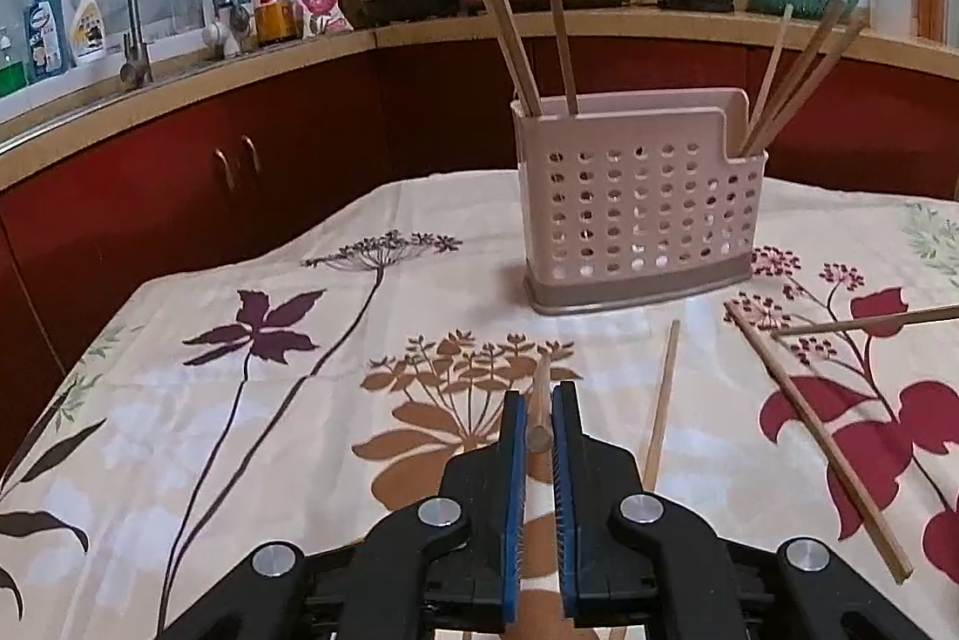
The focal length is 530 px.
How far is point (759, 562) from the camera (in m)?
0.066
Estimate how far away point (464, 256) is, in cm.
47.8
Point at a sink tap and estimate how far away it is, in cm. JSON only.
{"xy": [138, 58], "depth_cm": 85.5}
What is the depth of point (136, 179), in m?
0.586
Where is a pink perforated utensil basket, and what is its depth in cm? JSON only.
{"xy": [636, 204], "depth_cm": 35.5}
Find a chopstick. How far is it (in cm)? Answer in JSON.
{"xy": [878, 527], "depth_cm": 19.9}
